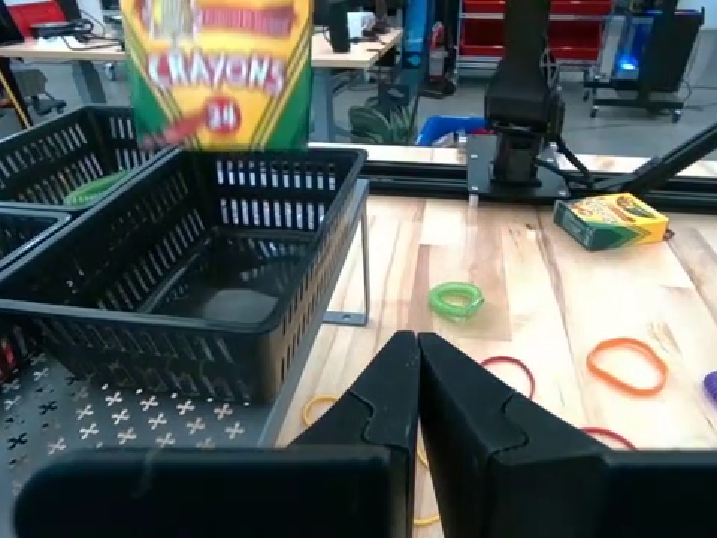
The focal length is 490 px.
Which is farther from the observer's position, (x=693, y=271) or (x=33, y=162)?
(x=693, y=271)

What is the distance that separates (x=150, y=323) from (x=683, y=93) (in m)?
4.311

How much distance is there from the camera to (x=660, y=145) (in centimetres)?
291.7

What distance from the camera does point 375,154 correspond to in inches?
29.48

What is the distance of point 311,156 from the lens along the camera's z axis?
27.8cm

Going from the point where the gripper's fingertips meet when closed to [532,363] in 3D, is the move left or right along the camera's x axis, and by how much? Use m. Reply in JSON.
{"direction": "right", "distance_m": 0.128}

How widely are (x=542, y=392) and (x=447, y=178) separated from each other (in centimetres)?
36.8

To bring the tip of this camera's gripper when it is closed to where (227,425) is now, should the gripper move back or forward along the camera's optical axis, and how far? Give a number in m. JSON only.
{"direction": "forward", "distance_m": 0.076}

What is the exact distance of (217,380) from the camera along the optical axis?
18.3 centimetres

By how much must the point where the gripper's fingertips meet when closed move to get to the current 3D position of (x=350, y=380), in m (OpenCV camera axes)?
(-0.020, 0.068, 0.274)

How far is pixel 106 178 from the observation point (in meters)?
0.363

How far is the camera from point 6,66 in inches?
88.45

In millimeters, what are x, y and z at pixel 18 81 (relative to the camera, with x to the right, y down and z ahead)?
(-1640, -906, 2377)

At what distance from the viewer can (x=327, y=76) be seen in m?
2.109

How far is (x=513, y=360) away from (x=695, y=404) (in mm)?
134

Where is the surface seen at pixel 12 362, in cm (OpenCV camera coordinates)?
(-14.4, 3.9, 20.4)

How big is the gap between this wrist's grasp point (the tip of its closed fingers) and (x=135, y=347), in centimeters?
11.4

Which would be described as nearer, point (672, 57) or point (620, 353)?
point (620, 353)

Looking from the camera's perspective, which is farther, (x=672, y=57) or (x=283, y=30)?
(x=672, y=57)

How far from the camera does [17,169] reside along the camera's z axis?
30.6cm

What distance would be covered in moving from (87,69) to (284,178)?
2.491 meters

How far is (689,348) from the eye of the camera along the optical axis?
39.6 centimetres

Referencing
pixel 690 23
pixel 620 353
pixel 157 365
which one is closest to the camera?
pixel 157 365

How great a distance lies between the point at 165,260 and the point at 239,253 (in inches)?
1.66

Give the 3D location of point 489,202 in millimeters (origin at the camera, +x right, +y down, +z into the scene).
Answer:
(170, -86, 625)

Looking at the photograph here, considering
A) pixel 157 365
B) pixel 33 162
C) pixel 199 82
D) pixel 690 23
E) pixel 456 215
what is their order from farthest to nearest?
pixel 690 23 > pixel 456 215 > pixel 33 162 > pixel 199 82 > pixel 157 365

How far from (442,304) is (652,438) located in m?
0.194
